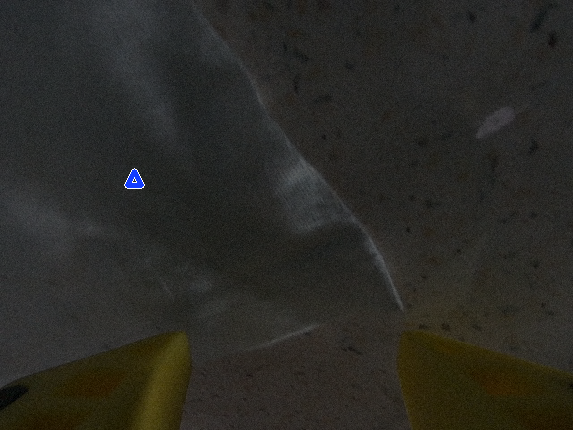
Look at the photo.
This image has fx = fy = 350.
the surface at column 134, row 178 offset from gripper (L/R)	left by 4 centimetres
